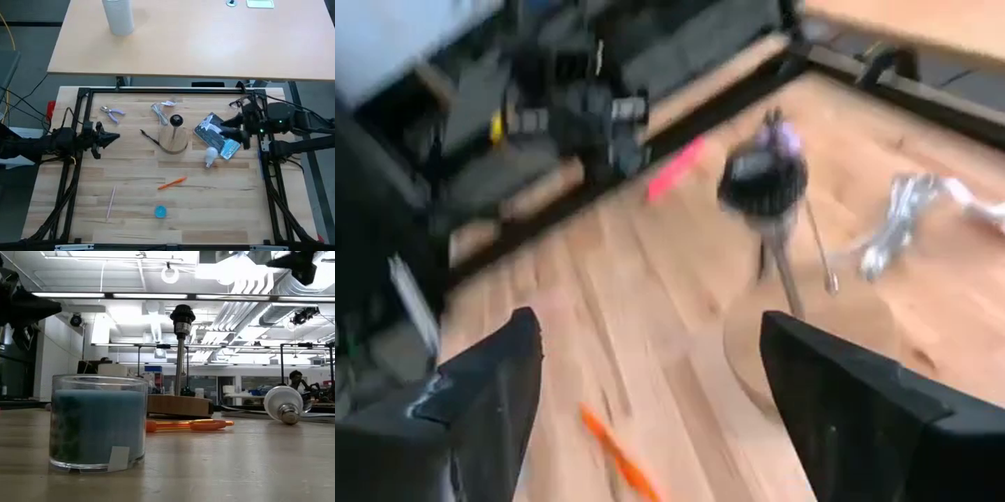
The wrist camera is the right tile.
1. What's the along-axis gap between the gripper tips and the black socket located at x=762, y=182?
Still 15.6 cm.
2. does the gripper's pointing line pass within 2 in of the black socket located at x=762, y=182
nope
